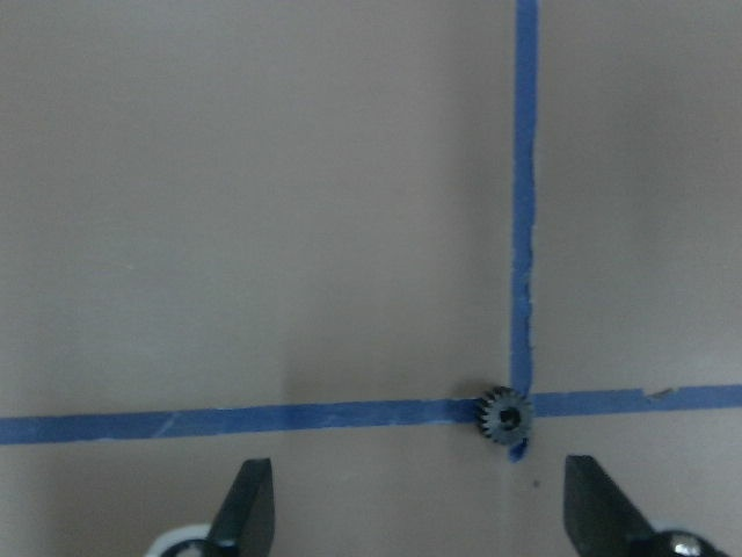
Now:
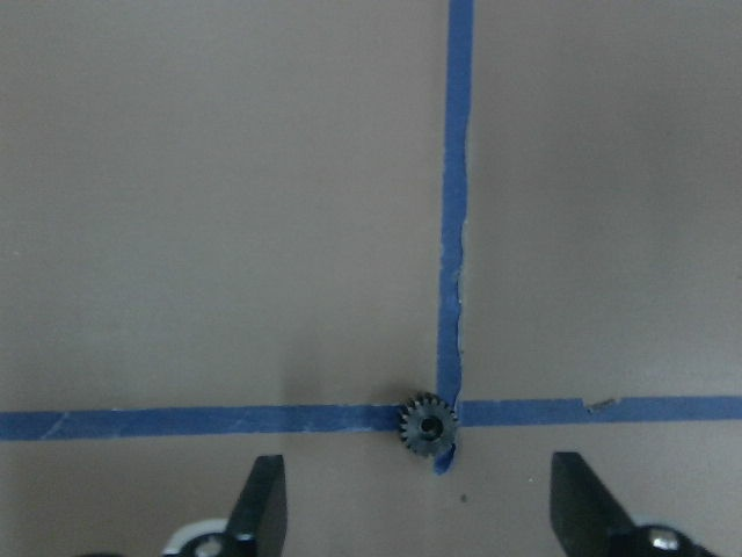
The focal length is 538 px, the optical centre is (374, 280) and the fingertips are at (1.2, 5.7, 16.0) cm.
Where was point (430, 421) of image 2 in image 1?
[507, 412]
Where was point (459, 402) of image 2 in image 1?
[532, 394]
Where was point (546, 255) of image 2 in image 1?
[608, 256]
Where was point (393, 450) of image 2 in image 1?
[472, 440]
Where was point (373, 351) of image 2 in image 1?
[454, 349]
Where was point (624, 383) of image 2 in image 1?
[680, 374]
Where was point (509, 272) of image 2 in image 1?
[574, 272]
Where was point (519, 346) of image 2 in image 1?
[584, 341]
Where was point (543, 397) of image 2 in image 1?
[607, 388]
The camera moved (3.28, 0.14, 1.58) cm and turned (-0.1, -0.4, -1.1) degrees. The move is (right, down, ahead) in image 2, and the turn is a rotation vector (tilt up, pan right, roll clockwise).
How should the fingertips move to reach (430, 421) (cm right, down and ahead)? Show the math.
Match in image 1: (507, 412)
Lens distortion: small
With the camera's turn undone = (507, 412) rotated by (0.1, 0.4, 1.1) degrees = (508, 414)
Disparity in x = 508 - 430 = 78 px
Pixels from centre = 508 - 374 = 134 px
Depth = (focal length × move right - pixels from centre × move ahead) / disparity = (538 × 3.28 - 134 × 1.58) / 78 = (1764.64 - 211.72) / 78 = 1552.92 / 78 = 19.9 cm
Right of the camera = (x - centre x) × depth / focal length = (430 - 374) × 19.9 / 538 = 2.1 cm
Down from the camera = (y - centre y) × depth / focal length = (421 - 280) × 19.9 / 538 = 5.2 cm
From the fingertips = (right, down, depth) - fingertips = (2.1, 5.2, 19.9) - (1.2, 5.7, 16.0) = (0.9, -0.5, 3.9) cm
Is that point where the fingertips would close? no
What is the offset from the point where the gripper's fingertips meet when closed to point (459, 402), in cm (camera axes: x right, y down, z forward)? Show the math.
Match in image 1: (532, 394)
Lens distortion: small
With the camera's turn undone = (532, 394) rotated by (0.1, 0.4, 1.1) degrees = (534, 396)
Disparity in x = 534 - 459 = 75 px
Pixels from centre = 534 - 374 = 160 px
Depth = (focal length × move right - pixels from centre × move ahead) / disparity = (538 × 3.28 - 160 × 1.58) / 75 = (1764.64 - 252.8) / 75 = 1511.84 / 75 = 20.2 cm
Right of the camera = (x - centre x) × depth / focal length = (459 - 374) × 20.2 / 538 = 3.2 cm
Down from the camera = (y - centre y) × depth / focal length = (402 - 280) × 20.2 / 538 = 4.6 cm
From the fingertips = (right, down, depth) - fingertips = (3.2, 4.6, 20.2) - (1.2, 5.7, 16.0) = (2.0, -1.1, 4.2) cm
Is that point where the fingertips would close? no
